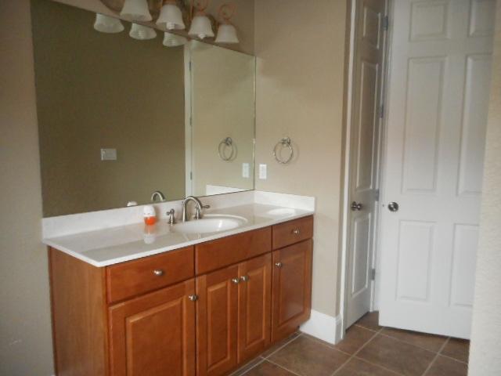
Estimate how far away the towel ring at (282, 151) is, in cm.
259.6
